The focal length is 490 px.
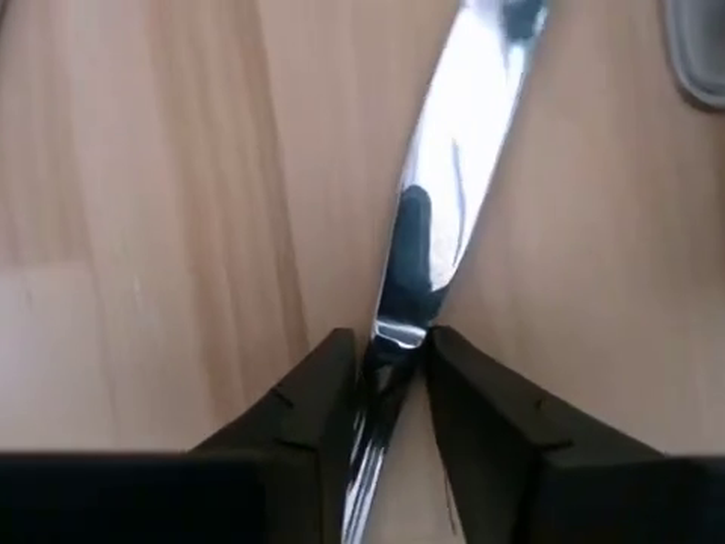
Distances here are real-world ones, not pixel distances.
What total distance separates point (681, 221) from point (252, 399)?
0.099m

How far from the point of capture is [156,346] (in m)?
0.103

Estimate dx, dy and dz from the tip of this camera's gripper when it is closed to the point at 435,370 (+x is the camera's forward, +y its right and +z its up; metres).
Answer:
(-0.013, 0.007, -0.001)

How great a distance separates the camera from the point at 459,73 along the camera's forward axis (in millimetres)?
98

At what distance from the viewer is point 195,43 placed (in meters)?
0.100

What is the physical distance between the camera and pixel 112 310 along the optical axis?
0.102 m

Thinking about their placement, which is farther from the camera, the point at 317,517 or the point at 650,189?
the point at 650,189

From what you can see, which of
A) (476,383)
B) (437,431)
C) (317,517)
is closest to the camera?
(317,517)

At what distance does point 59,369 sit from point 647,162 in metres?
0.133

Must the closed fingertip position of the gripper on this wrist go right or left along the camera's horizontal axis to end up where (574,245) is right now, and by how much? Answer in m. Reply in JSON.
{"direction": "right", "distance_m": 0.037}

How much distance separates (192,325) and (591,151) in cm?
9.2

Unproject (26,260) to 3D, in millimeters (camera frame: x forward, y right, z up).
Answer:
(102, -72, 2)

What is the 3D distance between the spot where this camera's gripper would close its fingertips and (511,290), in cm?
2.9

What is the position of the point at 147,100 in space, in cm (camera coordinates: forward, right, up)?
(10.1, -4.5, 3.6)

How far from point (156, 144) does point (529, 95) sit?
0.257 ft

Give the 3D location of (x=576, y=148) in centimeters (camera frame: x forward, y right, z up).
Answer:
(10.3, 4.5, 2.6)

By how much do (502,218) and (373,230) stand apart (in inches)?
1.05

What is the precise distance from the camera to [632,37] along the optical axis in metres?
0.104

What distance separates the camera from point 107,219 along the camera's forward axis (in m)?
0.102

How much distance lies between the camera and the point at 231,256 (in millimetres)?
102

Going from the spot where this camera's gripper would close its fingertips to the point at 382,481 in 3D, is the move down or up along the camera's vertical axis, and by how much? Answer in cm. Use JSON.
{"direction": "down", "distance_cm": 2.6}

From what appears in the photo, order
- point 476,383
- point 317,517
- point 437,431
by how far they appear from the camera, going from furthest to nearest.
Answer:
point 437,431, point 476,383, point 317,517

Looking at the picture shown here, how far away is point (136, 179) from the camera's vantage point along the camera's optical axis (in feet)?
0.333

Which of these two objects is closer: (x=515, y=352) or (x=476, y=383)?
(x=476, y=383)

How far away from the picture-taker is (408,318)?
0.327ft

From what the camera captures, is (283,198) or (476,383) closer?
(476,383)

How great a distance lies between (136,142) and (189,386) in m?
0.053
